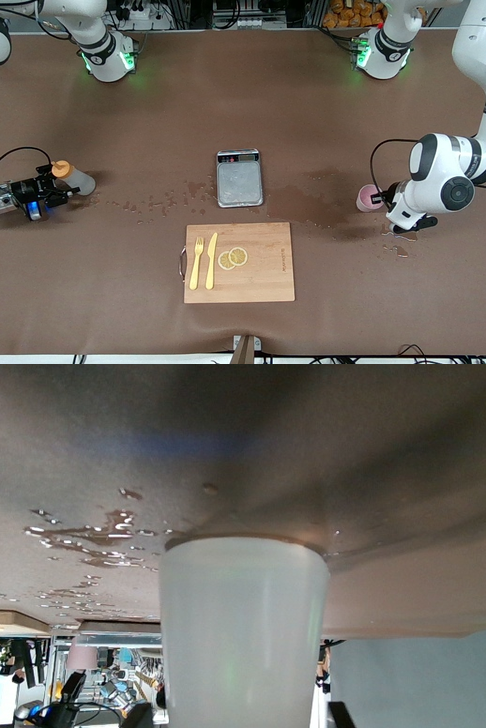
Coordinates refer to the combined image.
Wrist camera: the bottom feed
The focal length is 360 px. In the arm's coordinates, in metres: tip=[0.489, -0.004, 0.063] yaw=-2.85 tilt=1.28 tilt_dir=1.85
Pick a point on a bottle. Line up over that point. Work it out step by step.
Bottle: at (244, 664)
Going straight down, the gripper lands at: (246, 569)
Error right in the picture ≈ 0.004 m
Error up in the picture ≈ 0.048 m (measured parallel to the ground, though from here the point appears below the landing spot)
Picture right, in the arm's axes = (cos(yaw), sin(yaw)) = (cos(-2.85), sin(-2.85)) = (-0.958, -0.287)
Picture up, in the arm's axes = (-sin(yaw), cos(yaw)) = (0.287, -0.958)
Move = error right × picture right + error up × picture up = 0.004 × (-0.958, -0.287) + 0.048 × (0.287, -0.958) = (0.010, -0.047) m
Target = tip + move = (0.489, -0.004) + (0.010, -0.047) = (0.499, -0.051) m
Distance to move = √(0.010² + (-0.047)²) = 0.048 m
Lined up before moving (within 0.02 m)? 0.048 ≥ 0.02, so no
